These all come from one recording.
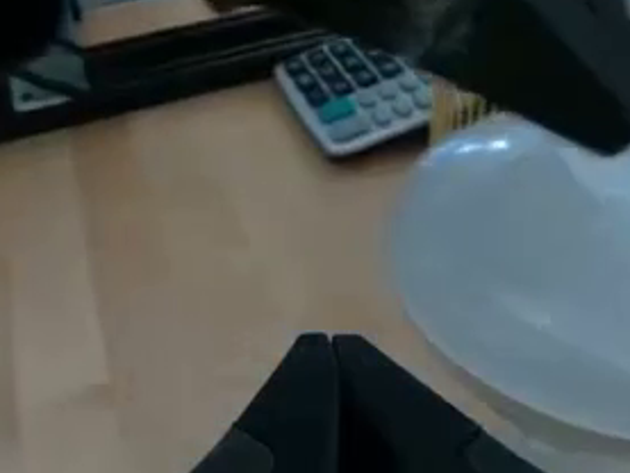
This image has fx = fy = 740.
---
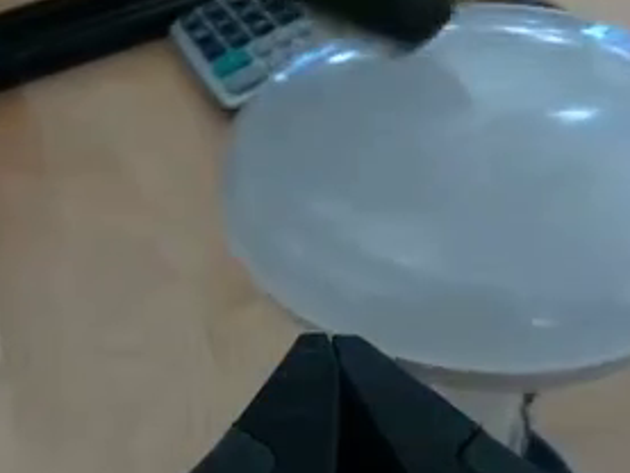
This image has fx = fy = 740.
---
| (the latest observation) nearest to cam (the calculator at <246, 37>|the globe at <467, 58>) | The globe |
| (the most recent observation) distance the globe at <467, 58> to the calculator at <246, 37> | 33.2 centimetres |
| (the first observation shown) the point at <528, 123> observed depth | 14.0 centimetres |
